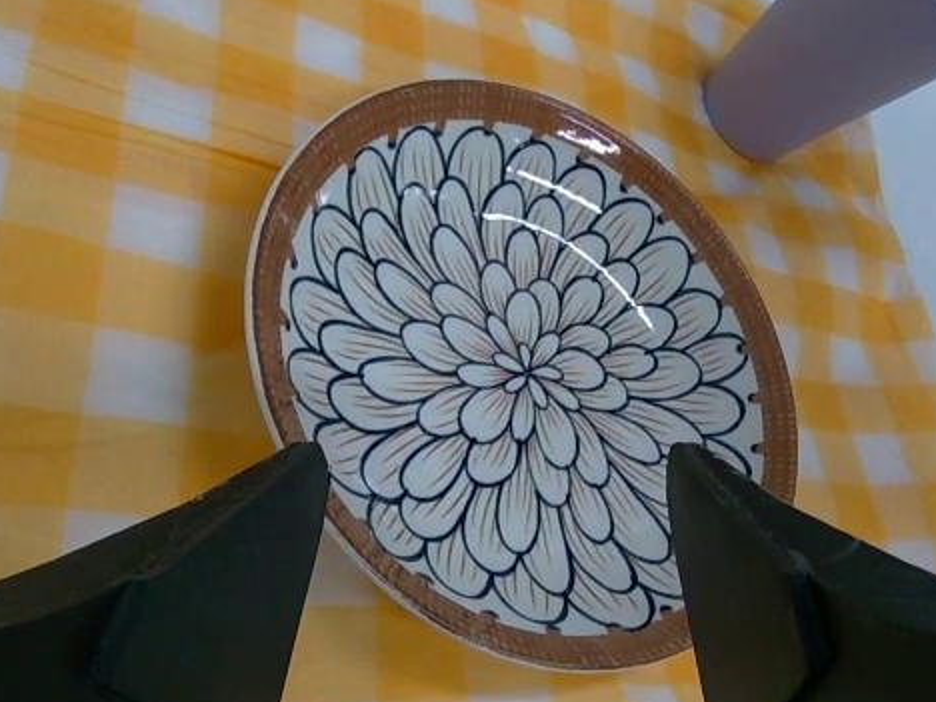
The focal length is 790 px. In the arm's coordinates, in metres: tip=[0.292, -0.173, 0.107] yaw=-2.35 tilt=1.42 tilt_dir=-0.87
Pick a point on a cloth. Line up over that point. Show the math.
Cloth: pixel (117, 55)
Where the gripper would land: (379, 551)
Offset right in the image ~ -0.097 m
Offset up in the image ~ 0.148 m
Image right, in the arm's axes = (cos(yaw), sin(yaw)) = (cos(-2.35), sin(-2.35)) = (-0.703, -0.711)
Image up, in the arm's axes = (-sin(yaw), cos(yaw)) = (0.711, -0.703)
Move = offset right * image right + offset up * image up = -0.097 * (-0.703, -0.711) + 0.148 * (0.711, -0.703) = (0.173, -0.035) m
New position = tip + move = (0.292, -0.173) + (0.173, -0.035) = (0.465, -0.208) m
Length of the move = sqrt(0.173**2 + (-0.035)**2) = 0.177 m
Lined up already (within 0.02 m)? 0.177 >= 0.02, so no
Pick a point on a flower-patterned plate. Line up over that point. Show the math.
Flower-patterned plate: pixel (499, 309)
Where the gripper would land: (379, 551)
Offset right in the image ~ 0.042 m
Offset up in the image ~ 0.099 m
Image right, in the arm's axes = (cos(yaw), sin(yaw)) = (cos(-2.35), sin(-2.35)) = (-0.703, -0.711)
Image up, in the arm's axes = (-sin(yaw), cos(yaw)) = (0.711, -0.703)
Move = offset right * image right + offset up * image up = 0.042 * (-0.703, -0.711) + 0.099 * (0.711, -0.703) = (0.041, -0.099) m
New position = tip + move = (0.292, -0.173) + (0.041, -0.099) = (0.333, -0.272) m
Length of the move = sqrt(0.041**2 + (-0.099)**2) = 0.107 m
Lined up already (within 0.02 m)? 0.107 >= 0.02, so no
